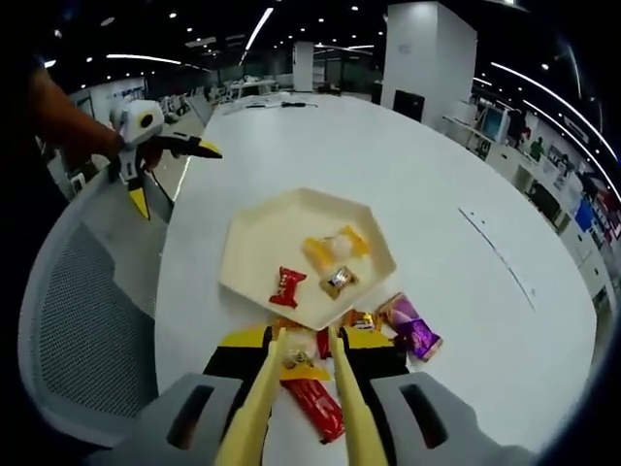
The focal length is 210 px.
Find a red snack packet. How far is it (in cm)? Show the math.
Position in the image: (289, 277)
Edge pixels: (282, 304), (293, 271)
Apparent span = sqrt((293 - 282)**2 + (304 - 271)**2) = 35 px
Physical span ~ 3.9 cm
Distance from the camera = focal length * physical span / apparent span = 210 * 3.9 / 35 = 23.4 cm
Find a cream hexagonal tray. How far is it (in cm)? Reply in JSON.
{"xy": [268, 232], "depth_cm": 29.2}
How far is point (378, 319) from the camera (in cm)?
20.0
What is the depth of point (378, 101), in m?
2.759
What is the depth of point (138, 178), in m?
0.212
